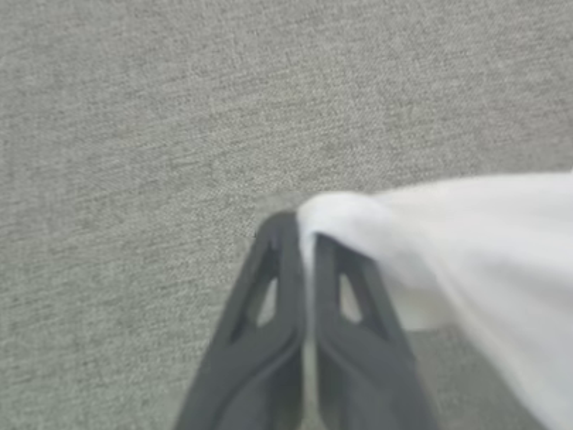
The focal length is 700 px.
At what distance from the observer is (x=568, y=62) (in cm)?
18.4

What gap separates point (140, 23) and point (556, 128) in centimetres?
12.8

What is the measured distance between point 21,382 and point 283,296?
0.107 m

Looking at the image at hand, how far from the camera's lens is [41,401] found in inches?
6.51

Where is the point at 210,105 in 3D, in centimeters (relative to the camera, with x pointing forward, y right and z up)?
(19.6, -2.1, 3.1)

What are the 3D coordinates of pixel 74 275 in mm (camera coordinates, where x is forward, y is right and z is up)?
(178, -53, -15)

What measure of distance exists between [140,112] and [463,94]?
0.091 m

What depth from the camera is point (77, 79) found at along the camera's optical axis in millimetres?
209

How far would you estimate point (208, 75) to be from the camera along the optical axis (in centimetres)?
20.1

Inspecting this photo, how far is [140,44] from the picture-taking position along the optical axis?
21.2 cm

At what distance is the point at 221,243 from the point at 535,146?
0.084 m

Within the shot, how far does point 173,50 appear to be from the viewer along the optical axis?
0.208 metres

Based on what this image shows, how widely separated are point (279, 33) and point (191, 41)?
0.027m

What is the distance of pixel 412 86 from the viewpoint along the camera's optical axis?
18.8 centimetres

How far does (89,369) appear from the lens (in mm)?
167

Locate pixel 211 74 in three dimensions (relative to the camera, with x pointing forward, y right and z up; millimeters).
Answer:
(201, -22, 41)

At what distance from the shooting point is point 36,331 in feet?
0.568
